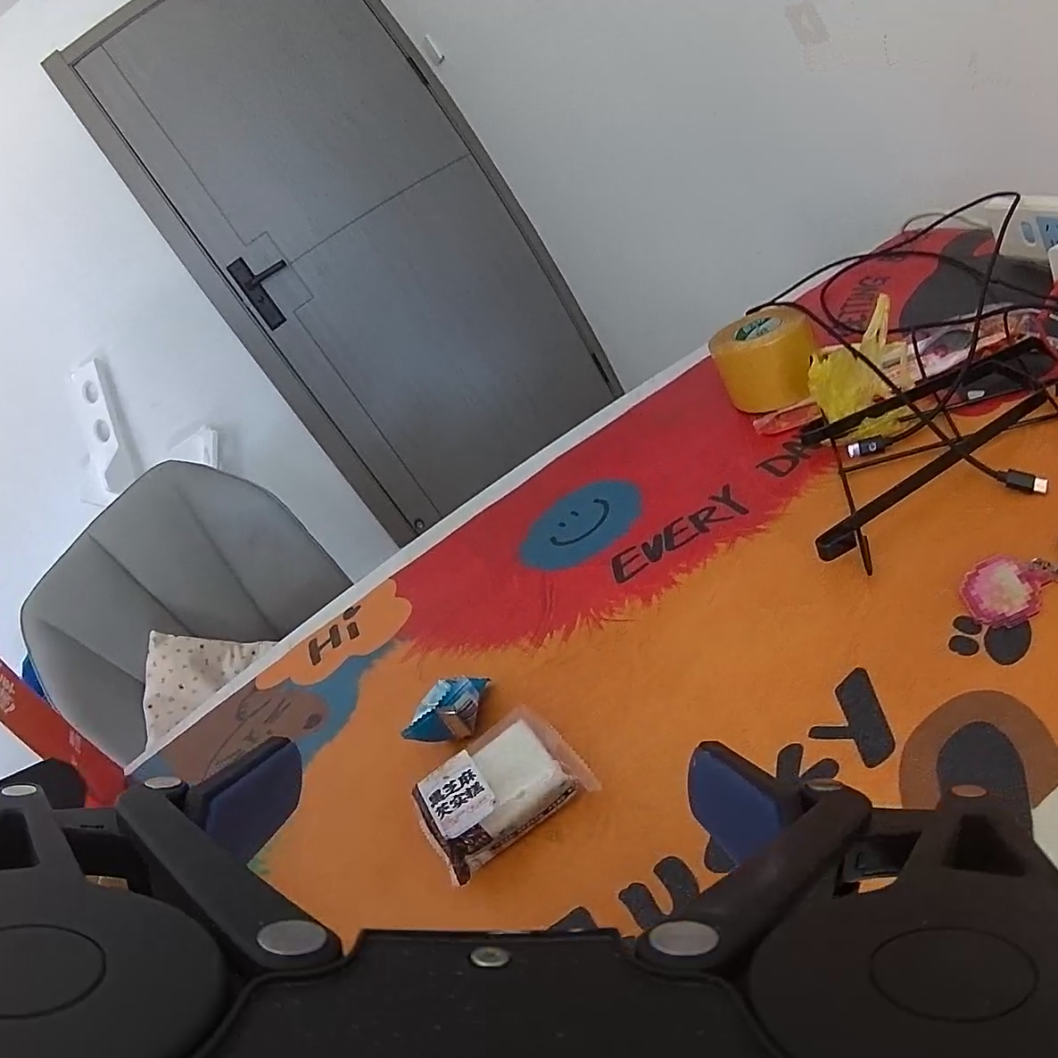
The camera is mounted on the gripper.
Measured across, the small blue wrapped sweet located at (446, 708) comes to 0.032 m.
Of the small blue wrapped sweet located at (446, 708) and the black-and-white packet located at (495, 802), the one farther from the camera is the small blue wrapped sweet.
